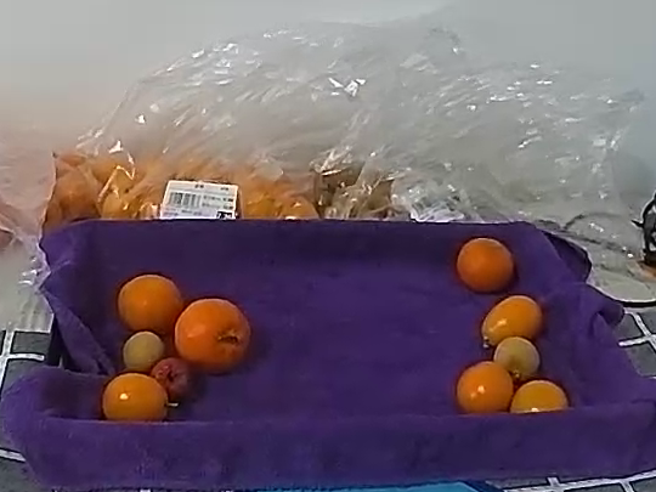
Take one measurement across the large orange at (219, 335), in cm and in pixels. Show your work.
Actual size ≈ 4.2 cm
Endpoints: (175, 324), (249, 343)
Size in the image = √((249 - 175)² + (343 - 324)²) = 76 px
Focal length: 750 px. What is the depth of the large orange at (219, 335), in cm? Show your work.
Depth = focal length · actual size / size in the image = 750 · 4.2 / 76 = 41.4 cm
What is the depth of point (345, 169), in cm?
58.2
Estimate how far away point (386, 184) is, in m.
0.556
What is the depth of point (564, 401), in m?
0.371
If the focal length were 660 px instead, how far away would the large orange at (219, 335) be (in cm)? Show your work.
Depth = focal length · actual size / size in the image = 660 · 4.2 / 76 = 36.5 cm
